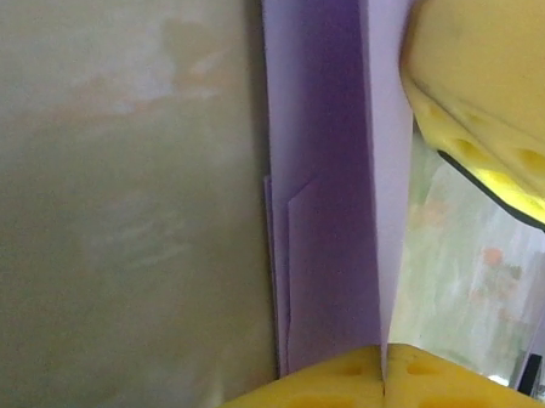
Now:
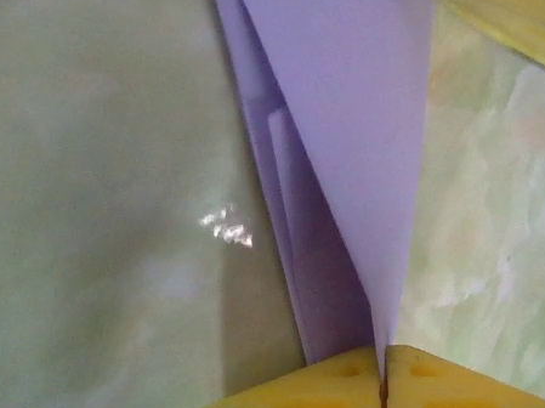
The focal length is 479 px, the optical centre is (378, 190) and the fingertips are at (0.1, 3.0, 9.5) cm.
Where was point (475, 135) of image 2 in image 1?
[405, 228]
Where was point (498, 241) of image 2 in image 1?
[414, 320]
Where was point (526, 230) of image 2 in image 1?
[433, 308]
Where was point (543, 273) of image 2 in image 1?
[442, 347]
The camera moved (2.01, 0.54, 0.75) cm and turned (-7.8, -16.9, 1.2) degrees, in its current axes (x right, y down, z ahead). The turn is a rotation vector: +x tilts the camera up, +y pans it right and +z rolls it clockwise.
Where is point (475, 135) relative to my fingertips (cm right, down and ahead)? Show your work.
Match in image 1: (405, 228)
Lens distortion: small
Without the rotation = (405, 228) rotated by (7.8, 16.9, -1.2) degrees = (554, 160)
Parallax in x = 554 - 475 = 79 px
Pixels from centre = 554 - 378 = 176 px
Depth = (focal length * move right - pixels from centre * move ahead) / parallax = (479 * 2.01 - 176 * 0.75) / 79 = (962.79 - 132) / 79 = 830.79 / 79 = 10.5 cm
Right of the camera = (x - centre x) * depth / focal length = (475 - 378) * 10.5 / 479 = 2.1 cm
Down from the camera = (y - centre y) * depth / focal length = (135 - 190) * 10.5 / 479 = -1.2 cm
From the fingertips = (right, down, depth) - fingertips = (2.1, -1.2, 10.5) - (0.1, 3.0, 9.5) = (2.0, -4.2, 1.0) cm
Between the fingers? no
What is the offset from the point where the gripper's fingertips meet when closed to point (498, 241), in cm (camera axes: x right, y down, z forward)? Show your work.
Match in image 1: (414, 320)
Lens distortion: small
Without the rotation = (414, 320) rotated by (7.8, 16.9, -1.2) degrees = (563, 256)
Parallax in x = 563 - 498 = 65 px
Pixels from centre = 563 - 378 = 185 px
Depth = (focal length * move right - pixels from centre * move ahead) / parallax = (479 * 2.01 - 185 * 0.75) / 65 = (962.79 - 138.75) / 65 = 824.04 / 65 = 12.7 cm
Right of the camera = (x - centre x) * depth / focal length = (498 - 378) * 12.7 / 479 = 3.2 cm
Down from the camera = (y - centre y) * depth / focal length = (241 - 190) * 12.7 / 479 = 1.4 cm
From the fingertips = (right, down, depth) - fingertips = (3.2, 1.4, 12.7) - (0.1, 3.0, 9.5) = (3.1, -1.6, 3.2) cm
Between the fingers? no
